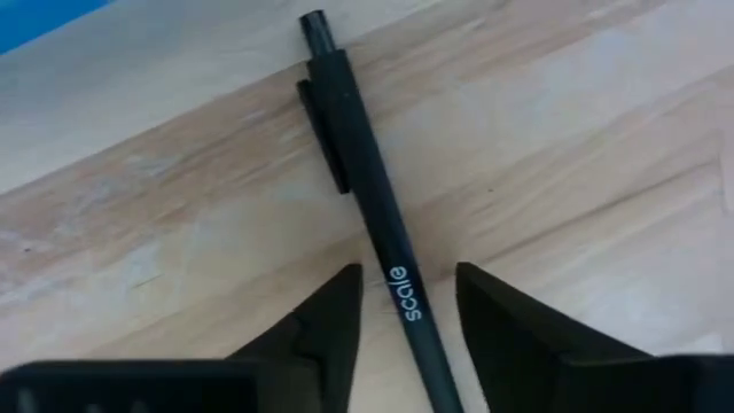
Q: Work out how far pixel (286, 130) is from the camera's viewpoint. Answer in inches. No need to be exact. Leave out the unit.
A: 4
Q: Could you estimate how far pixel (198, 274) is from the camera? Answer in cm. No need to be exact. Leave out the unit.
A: 11
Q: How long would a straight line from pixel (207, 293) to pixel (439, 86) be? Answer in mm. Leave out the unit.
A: 89
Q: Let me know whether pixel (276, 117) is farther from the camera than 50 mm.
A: Yes.
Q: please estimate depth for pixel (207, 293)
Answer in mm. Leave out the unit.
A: 109
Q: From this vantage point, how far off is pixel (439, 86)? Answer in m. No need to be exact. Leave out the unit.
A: 0.10
